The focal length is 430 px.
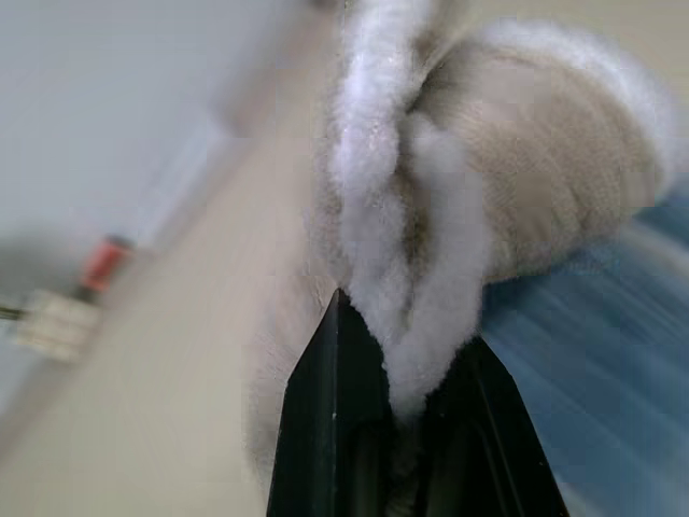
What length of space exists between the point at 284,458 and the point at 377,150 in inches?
1.76

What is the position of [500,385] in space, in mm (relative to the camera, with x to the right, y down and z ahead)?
(24, 19, 62)

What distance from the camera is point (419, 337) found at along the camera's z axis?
2.47 inches

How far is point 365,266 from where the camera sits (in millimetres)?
64

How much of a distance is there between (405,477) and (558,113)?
0.074 metres

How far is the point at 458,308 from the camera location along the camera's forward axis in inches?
2.46

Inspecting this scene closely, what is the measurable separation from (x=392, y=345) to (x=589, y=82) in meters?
0.070

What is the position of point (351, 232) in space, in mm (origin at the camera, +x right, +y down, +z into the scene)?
(2, -4, 64)

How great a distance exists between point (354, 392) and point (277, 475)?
15mm

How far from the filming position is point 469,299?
6.3 centimetres

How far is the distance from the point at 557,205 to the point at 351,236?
0.153 feet

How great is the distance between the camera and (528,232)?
0.083 metres

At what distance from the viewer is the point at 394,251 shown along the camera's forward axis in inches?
2.49

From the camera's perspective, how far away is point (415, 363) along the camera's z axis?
0.206 feet

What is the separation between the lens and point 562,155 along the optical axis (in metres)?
0.083

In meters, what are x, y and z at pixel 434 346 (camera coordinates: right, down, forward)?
(0.014, 0.013, 0.063)

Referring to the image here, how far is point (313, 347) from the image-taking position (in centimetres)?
6.4
